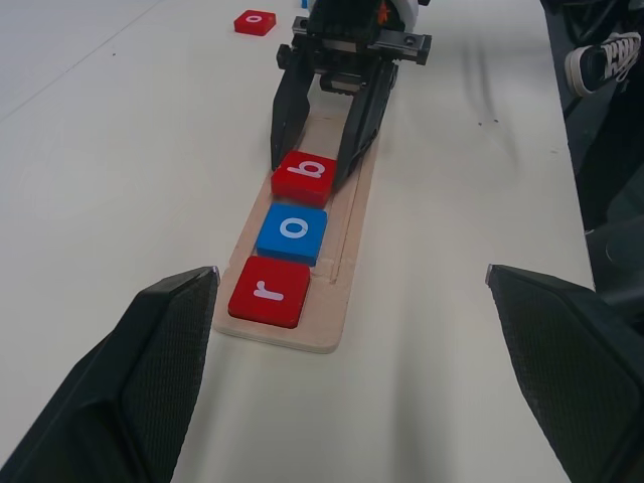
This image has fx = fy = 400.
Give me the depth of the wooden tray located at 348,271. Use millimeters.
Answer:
Somewhere near 189mm.
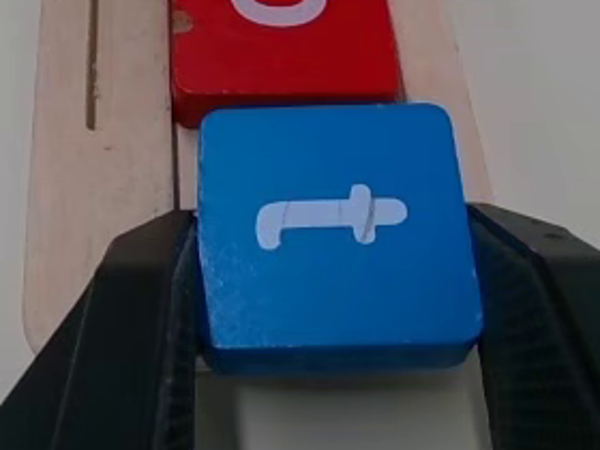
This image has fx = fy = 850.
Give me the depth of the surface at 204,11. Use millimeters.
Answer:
Somewhere near 117mm.
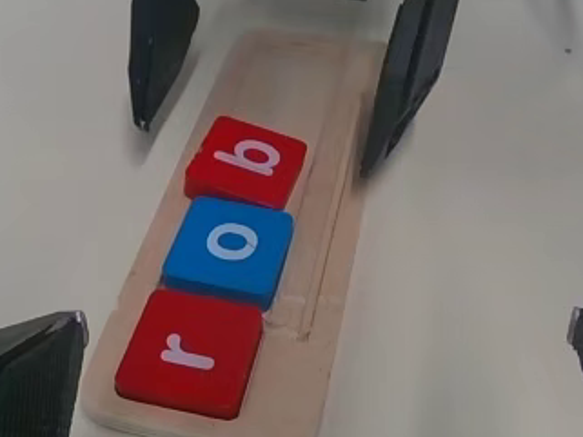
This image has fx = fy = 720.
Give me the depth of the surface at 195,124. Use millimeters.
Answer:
Somewhere near 248mm.
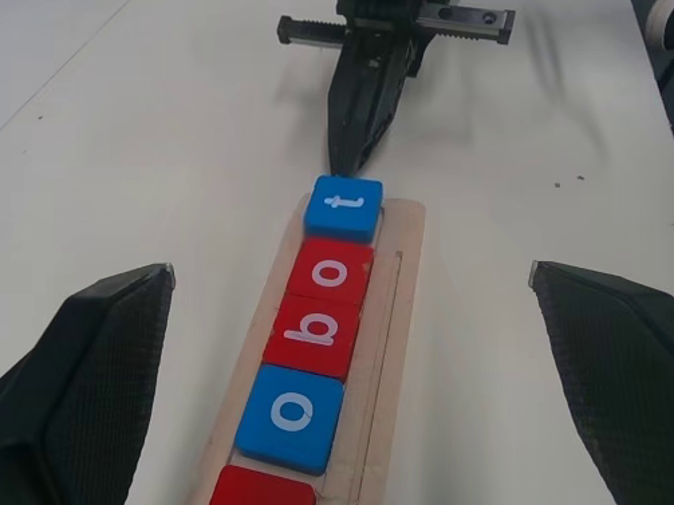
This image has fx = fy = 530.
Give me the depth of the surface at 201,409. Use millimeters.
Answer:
Somewhere near 191mm.
